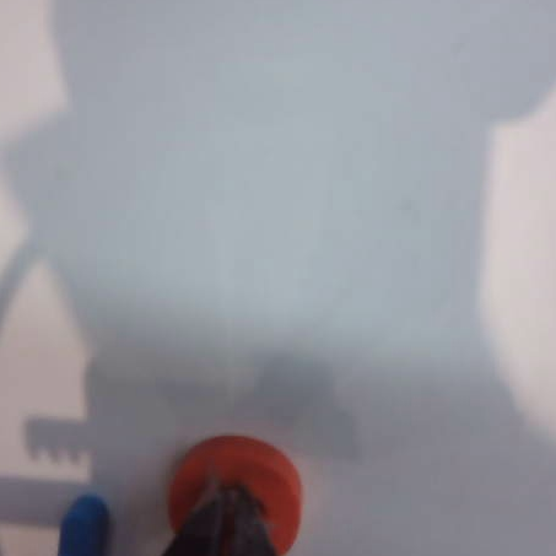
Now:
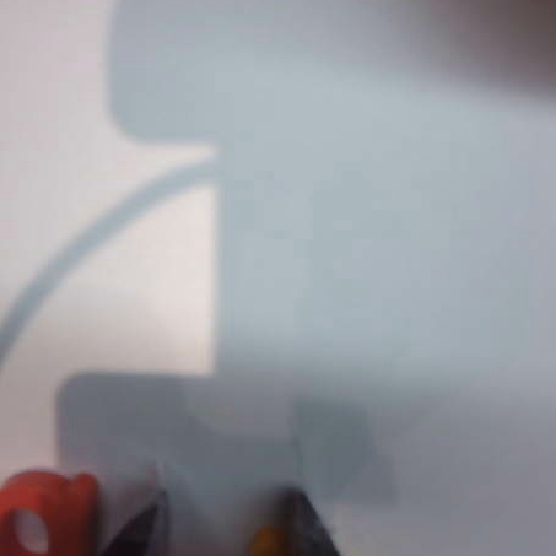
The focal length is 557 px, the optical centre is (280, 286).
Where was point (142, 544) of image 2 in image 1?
on the gripper
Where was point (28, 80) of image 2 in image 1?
out of view
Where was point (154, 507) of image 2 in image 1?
on the gripper
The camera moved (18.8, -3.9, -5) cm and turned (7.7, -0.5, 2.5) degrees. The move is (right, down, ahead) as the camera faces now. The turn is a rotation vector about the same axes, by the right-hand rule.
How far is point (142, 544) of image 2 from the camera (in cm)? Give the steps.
In image 1: it moves with the camera, so can't triangulate
Depth by eye: about 8.1 cm
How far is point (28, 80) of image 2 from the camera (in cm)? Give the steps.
In image 1: out of view, so can't triangulate
Depth by eye: about 9.4 cm
